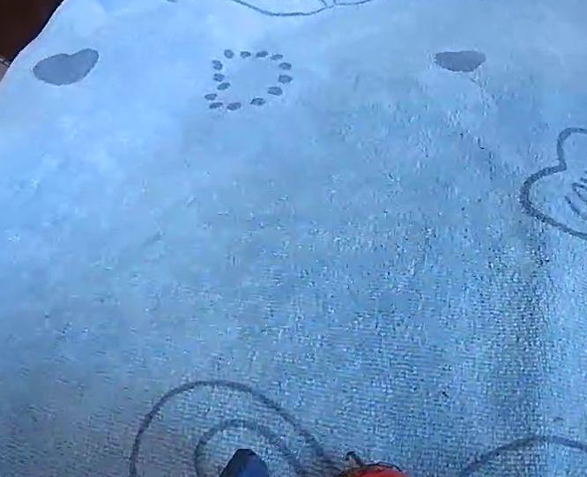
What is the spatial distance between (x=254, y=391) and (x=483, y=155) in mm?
149

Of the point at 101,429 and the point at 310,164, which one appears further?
the point at 310,164

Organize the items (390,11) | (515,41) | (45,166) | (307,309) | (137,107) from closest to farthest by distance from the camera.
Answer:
(307,309) < (45,166) < (137,107) < (515,41) < (390,11)

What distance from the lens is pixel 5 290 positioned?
0.606 feet

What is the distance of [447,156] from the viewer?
238 mm

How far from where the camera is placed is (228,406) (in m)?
0.161

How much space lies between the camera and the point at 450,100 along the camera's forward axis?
271mm

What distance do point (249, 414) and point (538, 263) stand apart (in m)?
0.116

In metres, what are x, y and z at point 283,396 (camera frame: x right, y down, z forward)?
(-0.004, 0.048, 0.162)

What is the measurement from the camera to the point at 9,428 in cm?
15.4

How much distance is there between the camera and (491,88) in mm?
278

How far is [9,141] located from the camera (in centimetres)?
22.1

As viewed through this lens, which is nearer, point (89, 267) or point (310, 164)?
point (89, 267)

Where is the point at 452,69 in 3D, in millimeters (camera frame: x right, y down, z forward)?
(87, -100, 296)

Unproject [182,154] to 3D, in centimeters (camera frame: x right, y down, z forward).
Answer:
(-5.3, -3.9, 25.1)

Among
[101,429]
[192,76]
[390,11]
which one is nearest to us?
[101,429]

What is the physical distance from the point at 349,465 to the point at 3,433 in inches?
4.49

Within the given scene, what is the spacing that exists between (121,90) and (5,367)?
14.8 centimetres

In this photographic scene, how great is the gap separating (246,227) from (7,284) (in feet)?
0.323

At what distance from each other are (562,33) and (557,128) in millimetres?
134

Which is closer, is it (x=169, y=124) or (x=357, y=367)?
(x=357, y=367)

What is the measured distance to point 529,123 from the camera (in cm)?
25.2

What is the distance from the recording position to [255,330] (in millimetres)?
181
